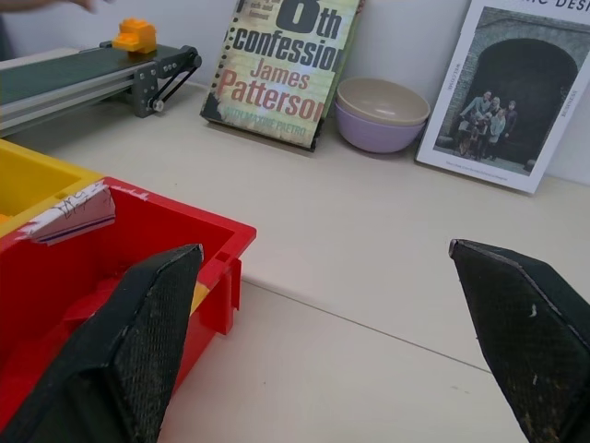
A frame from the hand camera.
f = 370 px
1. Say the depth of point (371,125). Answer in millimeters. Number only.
483
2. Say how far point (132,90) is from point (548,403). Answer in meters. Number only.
0.548
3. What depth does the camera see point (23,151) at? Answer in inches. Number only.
10.4
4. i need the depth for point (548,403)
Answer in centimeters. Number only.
6.5
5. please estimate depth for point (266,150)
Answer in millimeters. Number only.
494
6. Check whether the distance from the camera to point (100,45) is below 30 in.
Yes
